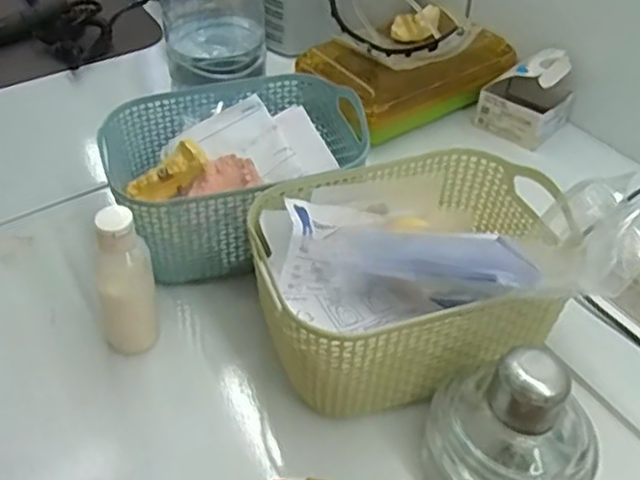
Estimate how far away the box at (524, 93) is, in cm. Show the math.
Opposite edges: (531, 55), (531, 150)
Real span ≈ 7.8 cm
Span in pixels = 150 − 55 = 95 px
Focal length ≈ 680 px
Distance = focal length × real span ÷ span in pixels = 680 × 7.8 ÷ 95 = 55.8 cm
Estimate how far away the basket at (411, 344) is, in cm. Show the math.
Opposite edges: (259, 297), (566, 297)
Real span ≈ 17.5 cm
Span in pixels = 566 − 259 = 307 px
Distance = focal length × real span ÷ span in pixels = 680 × 17.5 ÷ 307 = 38.8 cm
